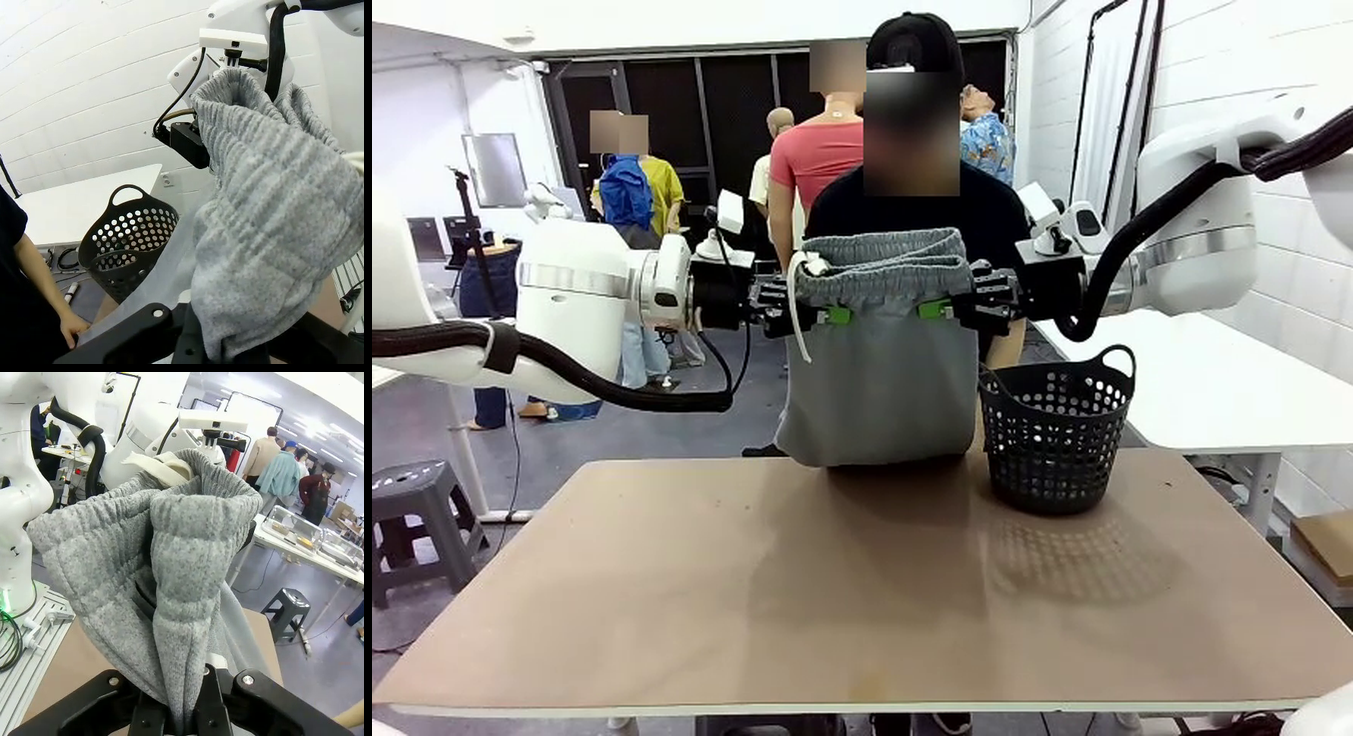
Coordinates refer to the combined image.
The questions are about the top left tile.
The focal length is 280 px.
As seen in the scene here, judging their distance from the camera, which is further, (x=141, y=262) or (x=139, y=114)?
(x=139, y=114)

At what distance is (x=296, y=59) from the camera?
1490mm

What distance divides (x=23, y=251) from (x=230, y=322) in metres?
0.672

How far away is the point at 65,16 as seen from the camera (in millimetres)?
1503

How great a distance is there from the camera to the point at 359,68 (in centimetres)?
139.1

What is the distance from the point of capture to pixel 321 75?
4.831 feet

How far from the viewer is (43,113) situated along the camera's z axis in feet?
6.069

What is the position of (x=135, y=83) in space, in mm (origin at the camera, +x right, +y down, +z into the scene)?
(-299, -636, 1683)

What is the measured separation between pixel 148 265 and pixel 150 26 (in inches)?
59.76

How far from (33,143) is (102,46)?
97.0 centimetres

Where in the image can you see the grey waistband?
(266, 204)

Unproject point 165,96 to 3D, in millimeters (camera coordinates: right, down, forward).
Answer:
(-102, -545, 1694)

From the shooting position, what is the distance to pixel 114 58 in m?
1.621

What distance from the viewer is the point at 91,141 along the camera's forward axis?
1.902m

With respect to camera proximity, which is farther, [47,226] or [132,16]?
[132,16]

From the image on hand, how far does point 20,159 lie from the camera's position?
2.069m

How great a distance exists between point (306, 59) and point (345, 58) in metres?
0.267

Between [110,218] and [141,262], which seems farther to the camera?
[110,218]
